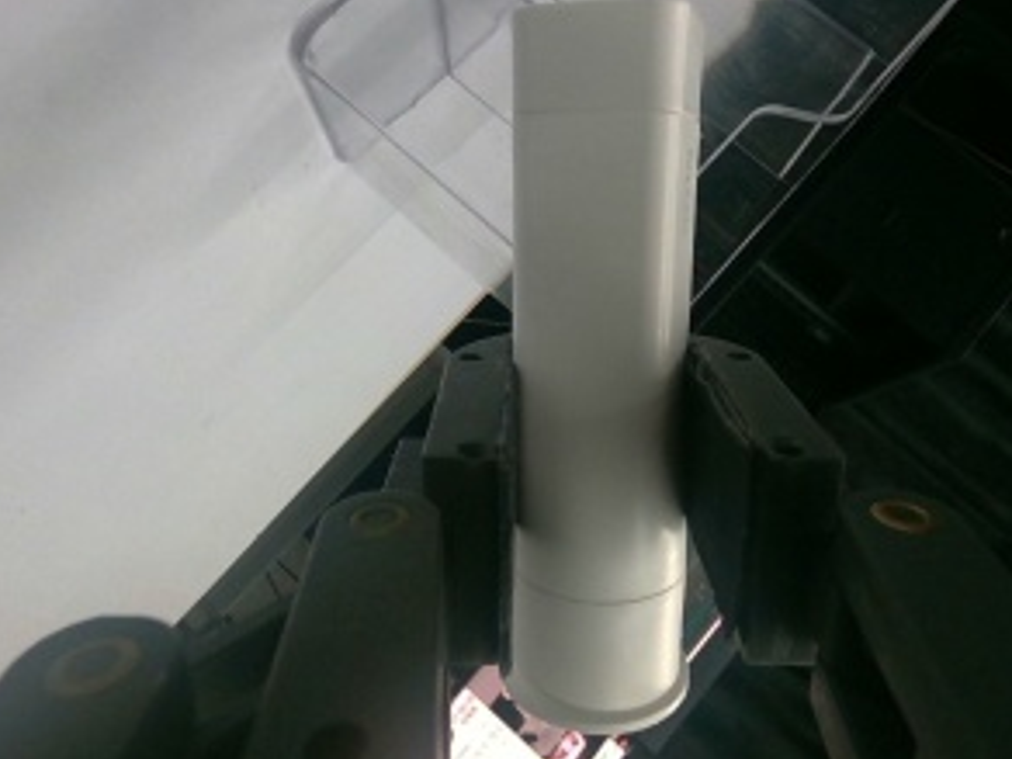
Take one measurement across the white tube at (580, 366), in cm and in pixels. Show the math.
Actual span ≈ 1.7 cm
Edges: (517, 366), (677, 367)
Span in pixels = √((677 - 517)² + (367 - 366)²) = 160 px
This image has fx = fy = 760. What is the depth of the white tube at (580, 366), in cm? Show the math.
Distance = focal length · actual span / span in pixels = 760 · 1.7 / 160 = 8.1 cm
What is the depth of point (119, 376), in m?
0.198
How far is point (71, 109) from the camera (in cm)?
13.1
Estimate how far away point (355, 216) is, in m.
0.242
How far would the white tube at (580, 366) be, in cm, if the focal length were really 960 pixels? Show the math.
Distance = focal length · actual span / span in pixels = 960 · 1.7 / 160 = 10.2 cm
